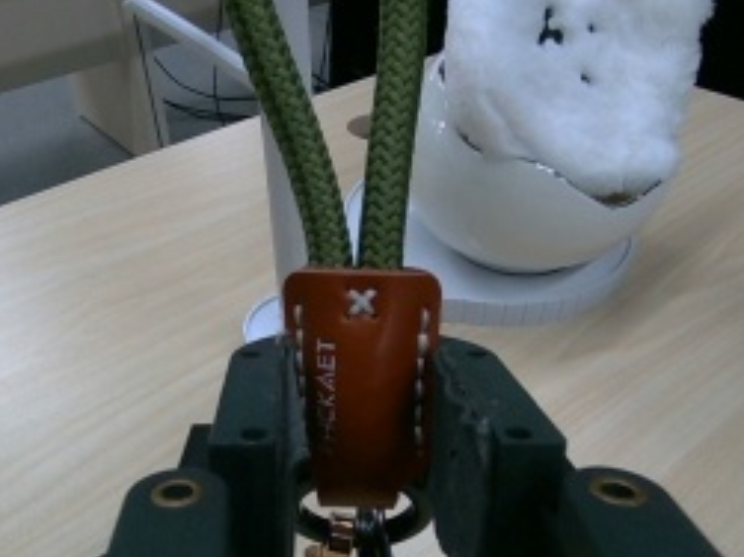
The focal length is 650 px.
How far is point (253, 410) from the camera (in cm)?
8.2
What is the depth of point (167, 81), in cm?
216.0
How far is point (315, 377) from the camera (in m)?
0.100
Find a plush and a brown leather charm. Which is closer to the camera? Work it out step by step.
Plush: at (573, 60), depth: about 29.4 cm
Brown leather charm: at (357, 312), depth: about 9.6 cm
Depths: 9.6 < 29.4
Closer to the camera: brown leather charm
